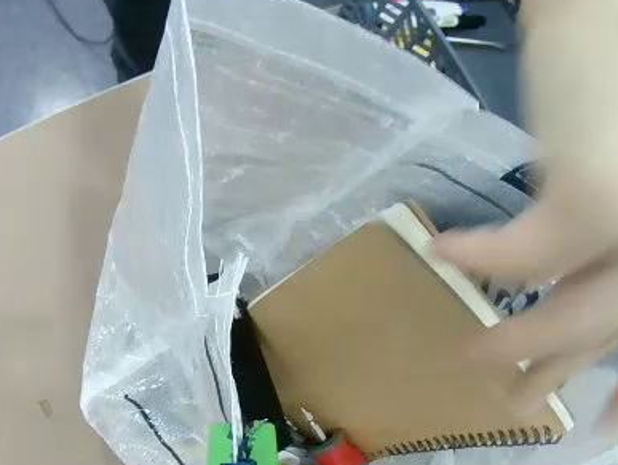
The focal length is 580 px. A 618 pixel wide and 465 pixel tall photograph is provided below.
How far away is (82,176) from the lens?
390 mm

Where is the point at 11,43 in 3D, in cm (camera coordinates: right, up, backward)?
(-71.5, 48.3, -124.7)

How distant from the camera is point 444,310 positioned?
220 millimetres

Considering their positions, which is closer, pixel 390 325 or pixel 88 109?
pixel 390 325

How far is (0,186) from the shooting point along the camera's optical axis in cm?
37.1

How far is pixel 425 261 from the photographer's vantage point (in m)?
0.21

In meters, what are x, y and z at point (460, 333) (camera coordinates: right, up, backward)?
(0.061, -0.039, -0.223)

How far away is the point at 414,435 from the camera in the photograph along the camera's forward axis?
0.941 feet

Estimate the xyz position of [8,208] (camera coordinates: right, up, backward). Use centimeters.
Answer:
(-21.0, 2.1, -37.0)

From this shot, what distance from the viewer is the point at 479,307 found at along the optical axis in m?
0.21

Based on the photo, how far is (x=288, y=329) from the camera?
296 millimetres

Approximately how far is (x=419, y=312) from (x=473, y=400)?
0.172 ft

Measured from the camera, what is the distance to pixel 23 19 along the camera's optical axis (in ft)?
4.16

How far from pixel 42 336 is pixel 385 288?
0.826 feet

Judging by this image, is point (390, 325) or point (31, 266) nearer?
point (390, 325)

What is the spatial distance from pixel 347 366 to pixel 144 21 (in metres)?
0.39

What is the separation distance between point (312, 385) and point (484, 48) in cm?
34.3

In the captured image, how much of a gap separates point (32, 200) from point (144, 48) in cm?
23.2

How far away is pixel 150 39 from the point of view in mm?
524
